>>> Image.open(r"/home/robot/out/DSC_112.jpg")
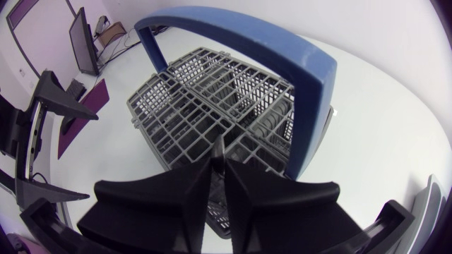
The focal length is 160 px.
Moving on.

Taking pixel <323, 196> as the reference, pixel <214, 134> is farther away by 0.11 m.
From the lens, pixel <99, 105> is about 0.45 m away.
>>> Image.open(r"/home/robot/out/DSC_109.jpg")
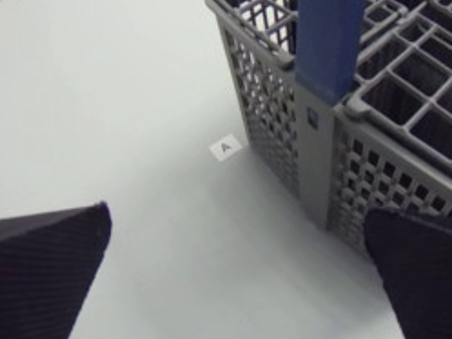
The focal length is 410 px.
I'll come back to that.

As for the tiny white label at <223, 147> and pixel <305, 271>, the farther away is the tiny white label at <223, 147>.
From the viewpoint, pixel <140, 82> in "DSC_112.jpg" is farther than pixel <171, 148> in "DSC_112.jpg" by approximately 0.31 m.
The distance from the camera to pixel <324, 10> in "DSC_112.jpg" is 0.31 m.
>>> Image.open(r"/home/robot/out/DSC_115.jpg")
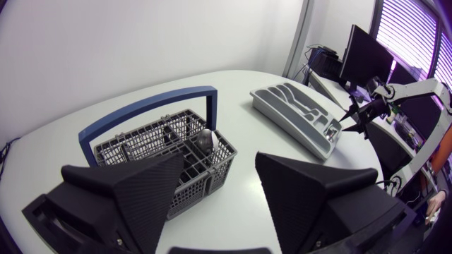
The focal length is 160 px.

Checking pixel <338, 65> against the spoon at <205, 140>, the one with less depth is the spoon at <205, 140>.
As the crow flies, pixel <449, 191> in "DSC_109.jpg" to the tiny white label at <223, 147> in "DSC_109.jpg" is 0.17 m.
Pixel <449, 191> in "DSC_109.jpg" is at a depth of 0.12 m.
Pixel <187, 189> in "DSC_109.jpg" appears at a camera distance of 0.26 m.
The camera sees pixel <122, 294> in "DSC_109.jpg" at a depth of 0.23 m.
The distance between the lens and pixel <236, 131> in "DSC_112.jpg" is 0.14 m.
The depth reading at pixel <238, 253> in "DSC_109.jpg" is 0.23 m.
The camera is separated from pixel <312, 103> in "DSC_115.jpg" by 0.64 m.
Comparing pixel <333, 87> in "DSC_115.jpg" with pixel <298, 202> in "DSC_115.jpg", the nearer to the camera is pixel <298, 202> in "DSC_115.jpg".
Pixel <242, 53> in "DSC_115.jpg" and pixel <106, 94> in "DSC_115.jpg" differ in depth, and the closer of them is pixel <106, 94> in "DSC_115.jpg".
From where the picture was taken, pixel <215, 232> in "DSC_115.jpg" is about 0.25 m away.
